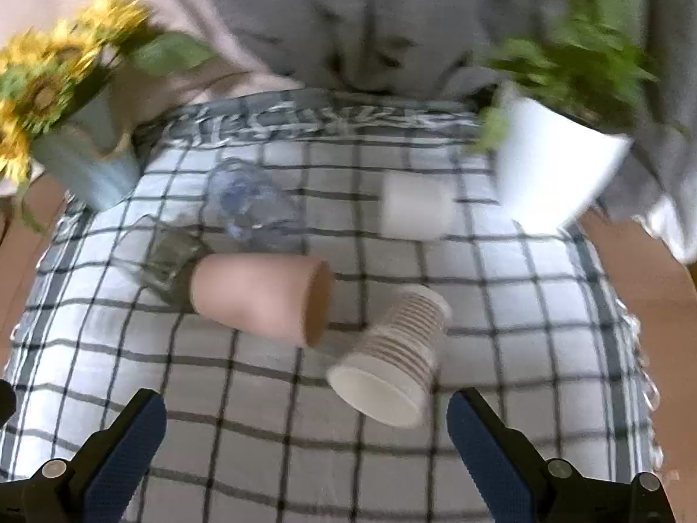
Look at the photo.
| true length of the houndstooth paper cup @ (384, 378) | 4 inches |
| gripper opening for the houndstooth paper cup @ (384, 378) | 2 inches |
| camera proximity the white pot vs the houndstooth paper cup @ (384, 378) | the houndstooth paper cup |
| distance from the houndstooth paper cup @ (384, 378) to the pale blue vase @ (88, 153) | 16 inches |
